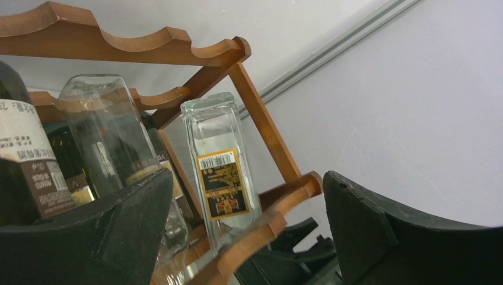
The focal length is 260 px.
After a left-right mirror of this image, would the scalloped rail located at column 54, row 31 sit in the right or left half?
Right
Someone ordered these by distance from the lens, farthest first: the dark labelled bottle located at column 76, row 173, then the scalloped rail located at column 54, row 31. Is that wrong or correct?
Correct
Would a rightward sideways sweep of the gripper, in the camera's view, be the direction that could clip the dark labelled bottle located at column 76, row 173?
No
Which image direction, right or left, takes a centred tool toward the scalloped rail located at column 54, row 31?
Left
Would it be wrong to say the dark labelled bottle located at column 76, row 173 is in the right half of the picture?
Yes
